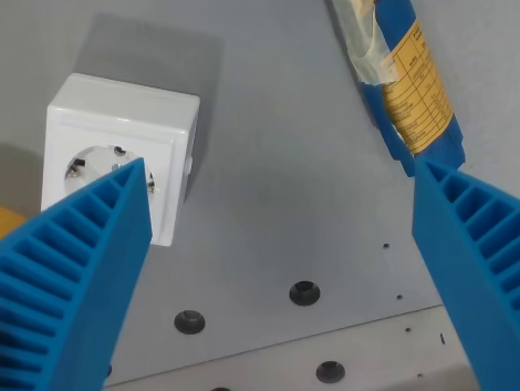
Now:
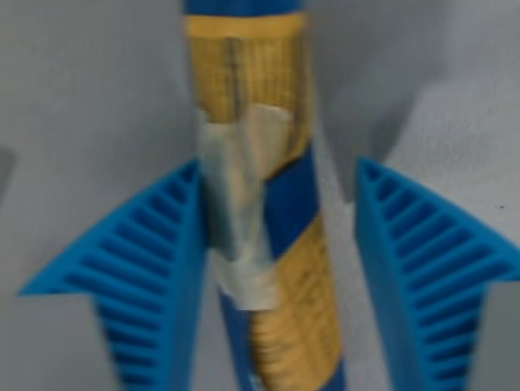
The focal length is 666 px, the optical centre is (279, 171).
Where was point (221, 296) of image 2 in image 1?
[363, 87]
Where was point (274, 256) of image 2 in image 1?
[390, 47]
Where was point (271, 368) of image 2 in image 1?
[404, 122]
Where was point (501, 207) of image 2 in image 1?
out of view
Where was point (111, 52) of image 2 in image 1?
out of view
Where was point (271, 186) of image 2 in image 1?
[378, 3]
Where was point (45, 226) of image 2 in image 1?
[241, 86]
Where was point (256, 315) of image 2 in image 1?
[386, 87]
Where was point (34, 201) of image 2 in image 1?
[231, 70]
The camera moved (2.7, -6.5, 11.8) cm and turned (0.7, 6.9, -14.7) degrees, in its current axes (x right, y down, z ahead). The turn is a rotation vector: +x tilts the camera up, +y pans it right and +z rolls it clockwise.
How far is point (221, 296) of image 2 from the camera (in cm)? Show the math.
In image 1: (363, 87)
Lens distortion: small
Corrected for the turn = (363, 87) rotated by (-0.7, -6.9, 14.7) degrees = (300, 110)
Shift in y = 110 - 296 = -186 px
Pixels from centre = 110 - 171 = -61 px
Depth = (focal length * move down - pixels from centre * move ahead) / shift = (666 * (-6.5) - (-61) * 11.8) / (-186) = (-4329 - (-719.8)) / (-186) = -3609.2 / (-186) = 19.4 cm
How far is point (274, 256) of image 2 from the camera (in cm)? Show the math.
In image 1: (390, 47)
Lens distortion: small
Corrected for the turn = (390, 47) rotated by (-0.7, -6.9, 14.7) degrees = (336, 79)
Shift in y = 79 - 256 = -177 px
Pixels from centre = 79 - 171 = -92 px
Depth = (focal length * move down - pixels from centre * move ahead) / shift = (666 * (-6.5) - (-92) * 11.8) / (-177) = (-4329 - (-1085.6)) / (-177) = -3243.4 / (-177) = 18.3 cm
